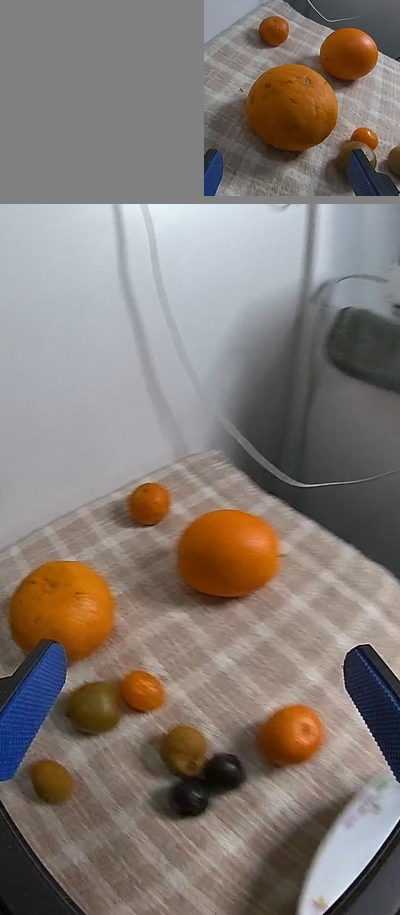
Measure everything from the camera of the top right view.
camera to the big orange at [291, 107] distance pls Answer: About 15.2 centimetres from the camera.
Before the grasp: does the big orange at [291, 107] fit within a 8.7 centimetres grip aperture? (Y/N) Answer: Y
